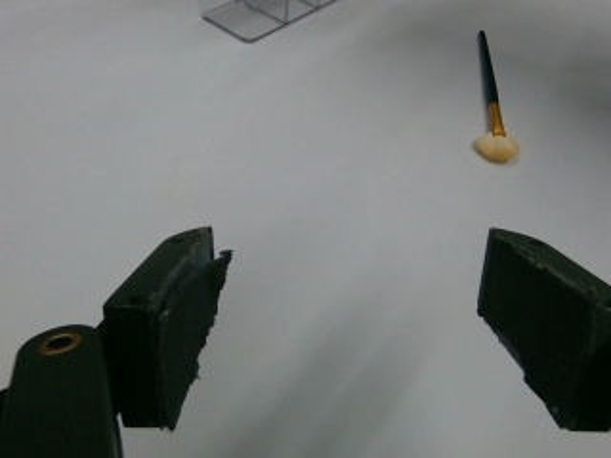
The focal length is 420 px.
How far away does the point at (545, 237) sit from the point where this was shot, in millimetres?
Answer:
Relative to the camera, the point at (545, 237) sits at a depth of 237mm.
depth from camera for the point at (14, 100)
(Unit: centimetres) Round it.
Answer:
The depth of the point at (14, 100) is 27cm.
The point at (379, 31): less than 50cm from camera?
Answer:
yes
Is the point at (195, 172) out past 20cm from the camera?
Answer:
yes
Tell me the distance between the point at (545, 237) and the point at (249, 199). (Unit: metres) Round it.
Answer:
The point at (545, 237) and the point at (249, 199) sit about 0.17m from each other.
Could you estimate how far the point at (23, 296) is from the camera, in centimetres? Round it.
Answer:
The depth of the point at (23, 296) is 19cm.
